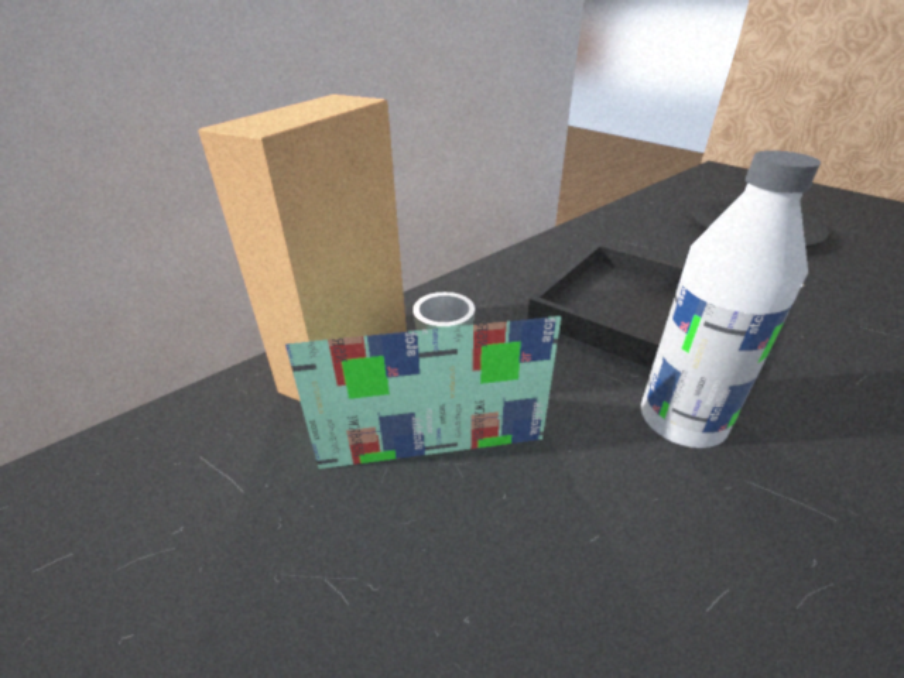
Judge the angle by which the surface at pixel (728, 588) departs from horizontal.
around 0°
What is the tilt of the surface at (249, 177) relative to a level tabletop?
around 90°
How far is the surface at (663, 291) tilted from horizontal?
around 0°
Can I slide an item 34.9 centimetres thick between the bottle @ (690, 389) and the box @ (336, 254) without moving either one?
no
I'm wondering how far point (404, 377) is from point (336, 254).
around 10.4 centimetres
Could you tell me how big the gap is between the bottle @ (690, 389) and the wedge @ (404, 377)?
around 8.2 centimetres
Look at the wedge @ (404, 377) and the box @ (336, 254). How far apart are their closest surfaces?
around 0.9 centimetres
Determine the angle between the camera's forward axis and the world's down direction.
around 54°
